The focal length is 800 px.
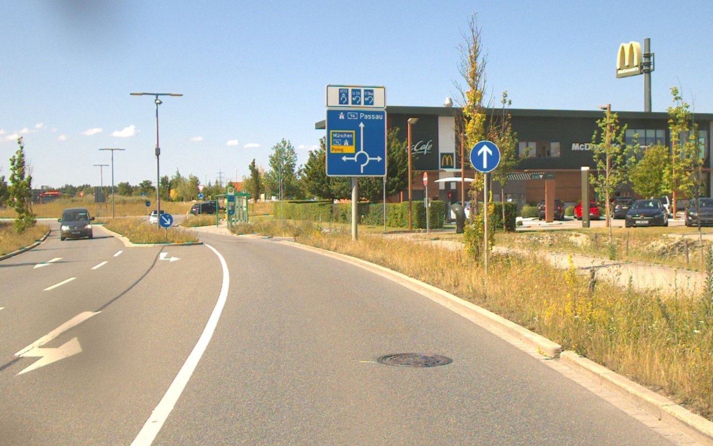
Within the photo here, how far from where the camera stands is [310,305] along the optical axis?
12890 mm

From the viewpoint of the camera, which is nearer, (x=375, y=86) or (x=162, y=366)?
(x=162, y=366)

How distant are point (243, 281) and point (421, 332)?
26.2ft

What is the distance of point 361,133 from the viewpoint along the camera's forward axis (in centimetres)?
3253

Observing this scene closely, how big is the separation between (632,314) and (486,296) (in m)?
4.07

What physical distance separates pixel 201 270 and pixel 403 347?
12059 mm

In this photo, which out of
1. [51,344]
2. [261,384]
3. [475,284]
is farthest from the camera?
[475,284]

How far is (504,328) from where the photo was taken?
1029 cm

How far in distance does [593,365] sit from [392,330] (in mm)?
3288

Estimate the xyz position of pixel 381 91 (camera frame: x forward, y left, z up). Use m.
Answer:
(32.64, -1.00, 5.12)

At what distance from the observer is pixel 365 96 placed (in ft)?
107

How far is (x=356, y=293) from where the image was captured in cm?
1456

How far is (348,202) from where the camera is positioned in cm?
5801

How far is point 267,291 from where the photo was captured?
49.3 ft

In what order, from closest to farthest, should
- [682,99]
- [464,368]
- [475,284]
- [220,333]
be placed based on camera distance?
[464,368] < [220,333] < [475,284] < [682,99]

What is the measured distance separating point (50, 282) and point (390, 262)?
8.04 metres

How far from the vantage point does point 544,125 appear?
75.6 m

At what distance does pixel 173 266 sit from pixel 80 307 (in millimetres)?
9133

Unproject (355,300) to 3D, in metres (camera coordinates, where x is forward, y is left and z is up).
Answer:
(13.55, 0.02, -1.24)

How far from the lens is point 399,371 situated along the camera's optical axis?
296 inches

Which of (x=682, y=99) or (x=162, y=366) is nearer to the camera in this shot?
(x=162, y=366)

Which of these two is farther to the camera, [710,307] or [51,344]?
[51,344]

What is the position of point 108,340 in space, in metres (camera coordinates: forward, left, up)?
(9.51, 2.90, -1.32)
